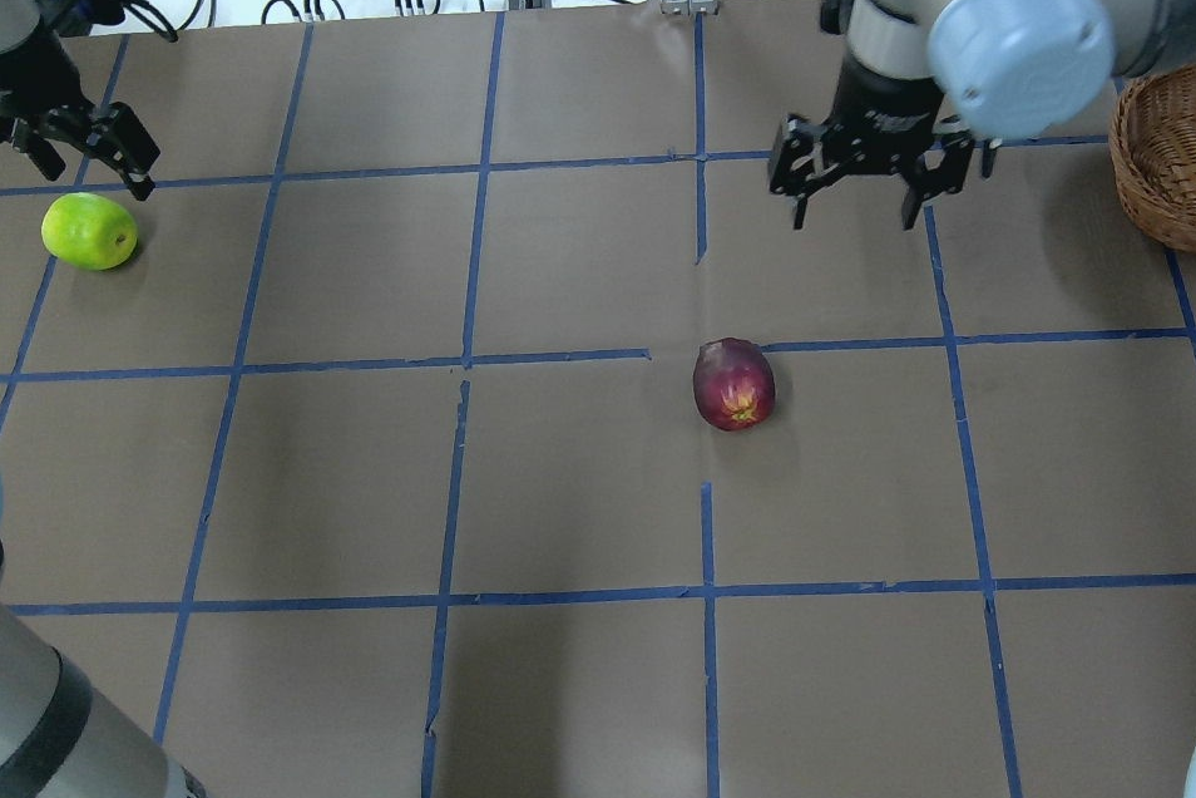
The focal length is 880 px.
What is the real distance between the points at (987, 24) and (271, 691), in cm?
76.6
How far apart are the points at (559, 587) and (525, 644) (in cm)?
5.6
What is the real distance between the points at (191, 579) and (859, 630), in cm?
61.6
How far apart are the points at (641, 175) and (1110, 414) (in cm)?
54.3
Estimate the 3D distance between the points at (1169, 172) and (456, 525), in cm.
80.8
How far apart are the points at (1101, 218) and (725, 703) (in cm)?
62.4
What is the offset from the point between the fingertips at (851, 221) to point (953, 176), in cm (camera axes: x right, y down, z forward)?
6.6, -2.4, -6.1
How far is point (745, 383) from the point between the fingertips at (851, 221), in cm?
17.1
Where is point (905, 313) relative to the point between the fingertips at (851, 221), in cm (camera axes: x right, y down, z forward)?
8.5, 6.7, 16.1
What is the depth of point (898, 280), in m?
0.906
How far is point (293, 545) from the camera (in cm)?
82.7
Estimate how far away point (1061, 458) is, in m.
0.821
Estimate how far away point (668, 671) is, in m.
0.761
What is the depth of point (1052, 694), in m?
0.737
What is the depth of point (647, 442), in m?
0.846
